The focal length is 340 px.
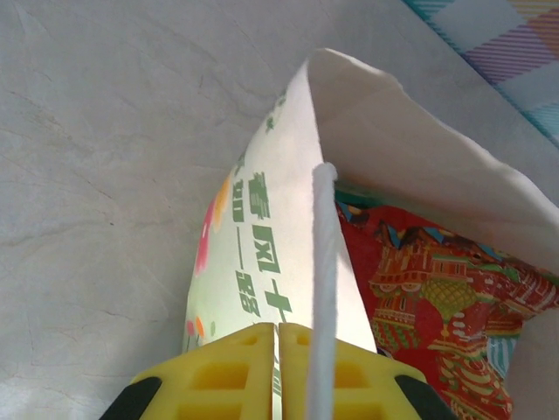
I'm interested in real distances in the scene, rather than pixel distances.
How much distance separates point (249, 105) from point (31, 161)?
0.671 feet

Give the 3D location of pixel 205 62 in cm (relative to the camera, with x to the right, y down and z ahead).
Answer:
(-6.9, -14.9, 34.4)

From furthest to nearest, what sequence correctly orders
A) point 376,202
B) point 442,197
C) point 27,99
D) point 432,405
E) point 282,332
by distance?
1. point 27,99
2. point 376,202
3. point 442,197
4. point 282,332
5. point 432,405

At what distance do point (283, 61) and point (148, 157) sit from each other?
0.185 m

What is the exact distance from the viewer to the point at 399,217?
195 mm

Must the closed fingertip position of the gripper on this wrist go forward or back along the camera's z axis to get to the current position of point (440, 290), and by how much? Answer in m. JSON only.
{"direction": "forward", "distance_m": 0.080}

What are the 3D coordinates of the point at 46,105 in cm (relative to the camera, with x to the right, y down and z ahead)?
(-19.0, -8.8, 28.3)

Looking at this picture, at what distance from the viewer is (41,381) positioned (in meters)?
0.275

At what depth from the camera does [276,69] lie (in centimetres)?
37.9

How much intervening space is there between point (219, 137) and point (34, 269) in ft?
0.652

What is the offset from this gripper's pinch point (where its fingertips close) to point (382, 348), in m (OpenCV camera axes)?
(0.056, 0.037, 0.086)

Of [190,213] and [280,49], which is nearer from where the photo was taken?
[190,213]

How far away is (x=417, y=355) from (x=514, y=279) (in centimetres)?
6.0

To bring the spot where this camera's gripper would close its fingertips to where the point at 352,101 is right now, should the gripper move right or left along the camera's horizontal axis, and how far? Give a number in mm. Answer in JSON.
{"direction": "right", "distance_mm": 28}

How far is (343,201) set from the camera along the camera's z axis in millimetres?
217

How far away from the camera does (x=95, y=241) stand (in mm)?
296

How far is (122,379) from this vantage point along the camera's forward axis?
0.302 m

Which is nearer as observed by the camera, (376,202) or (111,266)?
(376,202)

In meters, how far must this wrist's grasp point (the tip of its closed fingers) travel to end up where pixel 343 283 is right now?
0.024

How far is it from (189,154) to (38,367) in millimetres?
220

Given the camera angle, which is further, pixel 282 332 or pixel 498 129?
pixel 498 129

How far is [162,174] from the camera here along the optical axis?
32.2 cm

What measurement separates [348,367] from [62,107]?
316 millimetres

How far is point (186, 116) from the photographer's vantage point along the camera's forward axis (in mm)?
333

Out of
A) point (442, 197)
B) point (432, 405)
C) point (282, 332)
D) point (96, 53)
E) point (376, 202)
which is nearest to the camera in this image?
point (432, 405)

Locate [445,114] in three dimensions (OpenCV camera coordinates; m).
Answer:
(0.250, -0.142, 0.500)

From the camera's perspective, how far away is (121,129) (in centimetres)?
30.8
